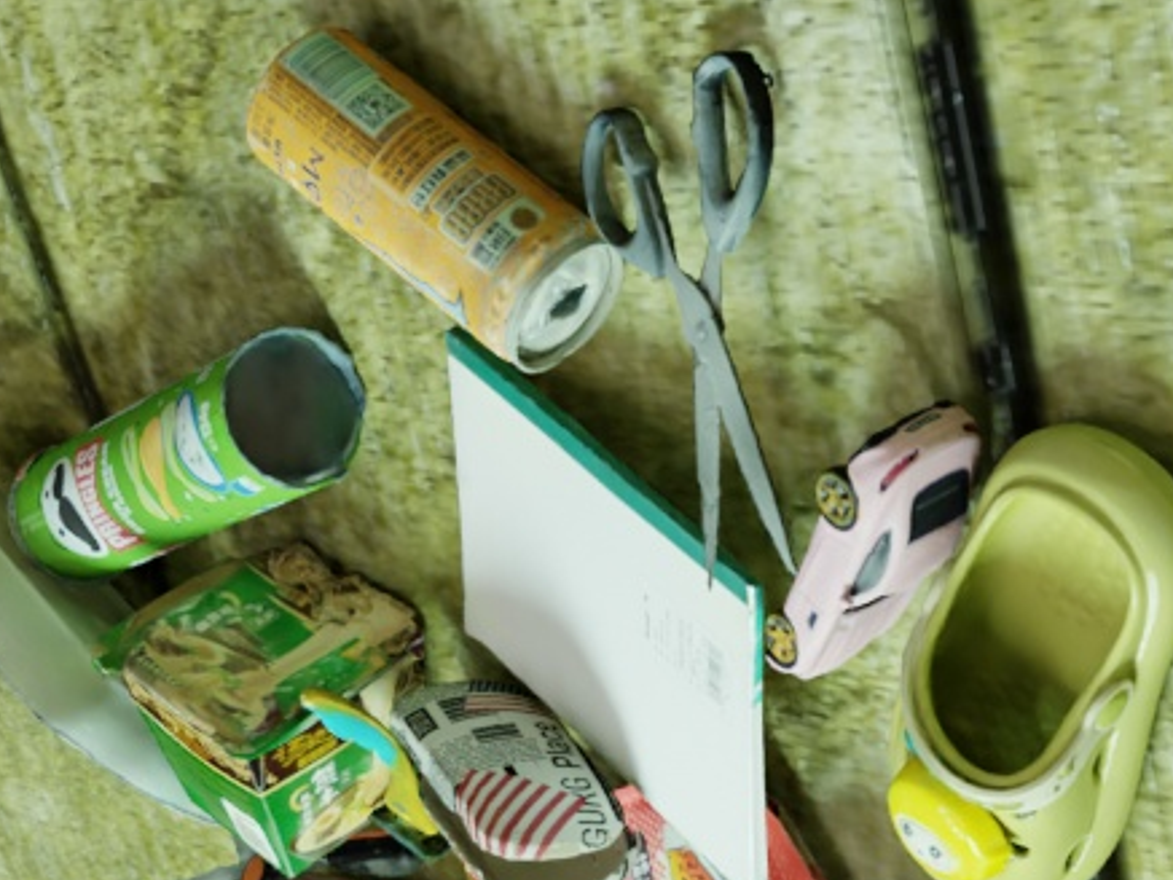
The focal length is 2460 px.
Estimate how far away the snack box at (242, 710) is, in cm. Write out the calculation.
Edges: (191, 579), (360, 832)
Real size parallel to the image plane: about 13.9 cm
Size in the image = sqrt((360 - 191)^2 + (832 - 579)^2) = 304 px
Distance from the camera = focal length * real size / size in the image = 2460 * 13.9 / 304 = 112.5 cm
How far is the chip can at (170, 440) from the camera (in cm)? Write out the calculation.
Edges: (29, 555), (357, 374)
Real size parallel to the image plane: about 16.9 cm
Size in the image = sqrt((357 - 29)^2 + (555 - 374)^2) = 375 px
Distance from the camera = focal length * real size / size in the image = 2460 * 16.9 / 375 = 110.9 cm
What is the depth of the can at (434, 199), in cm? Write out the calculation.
Edges: (267, 66), (598, 330)
Real size parallel to the image plane: about 15.3 cm
Size in the image = sqrt((598 - 267)^2 + (330 - 66)^2) = 423 px
Distance from the camera = focal length * real size / size in the image = 2460 * 15.3 / 423 = 89.0 cm
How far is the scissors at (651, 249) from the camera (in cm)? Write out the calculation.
Edges: (692, 91), (716, 576)
Real size parallel to the image plane: about 16.1 cm
Size in the image = sqrt((716 - 692)^2 + (576 - 91)^2) = 486 px
Distance from the camera = focal length * real size / size in the image = 2460 * 16.1 / 486 = 81.5 cm
